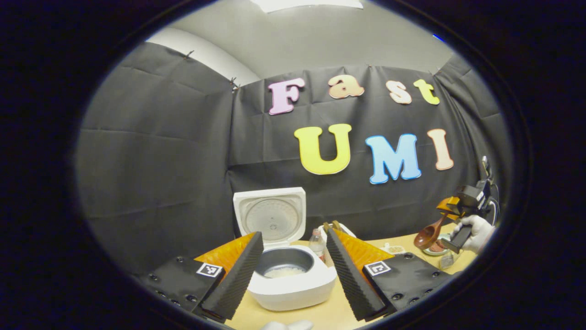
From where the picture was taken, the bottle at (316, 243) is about 52 centimeters away.
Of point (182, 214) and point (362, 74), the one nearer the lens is point (182, 214).
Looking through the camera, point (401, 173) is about 72 centimeters away.
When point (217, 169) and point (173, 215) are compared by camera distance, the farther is point (217, 169).
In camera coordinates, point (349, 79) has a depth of 85 centimeters.
